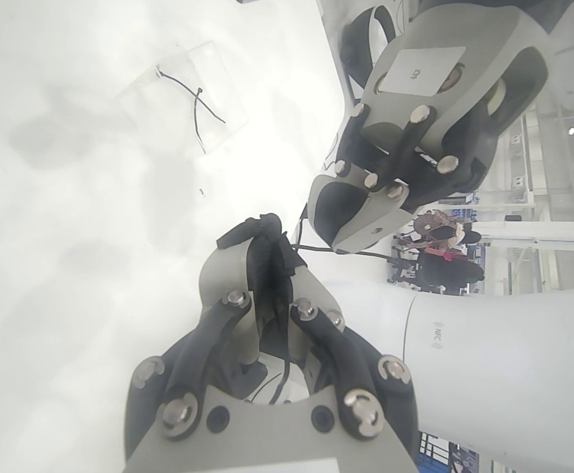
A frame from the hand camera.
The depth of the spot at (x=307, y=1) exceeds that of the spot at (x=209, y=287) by 16.2 in.
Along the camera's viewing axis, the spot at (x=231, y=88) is 14.1 in out.
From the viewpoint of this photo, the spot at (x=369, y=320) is 15.9 in away.
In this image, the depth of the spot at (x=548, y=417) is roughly 10.1 in.
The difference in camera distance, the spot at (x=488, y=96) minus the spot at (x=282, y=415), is 1.8 in.
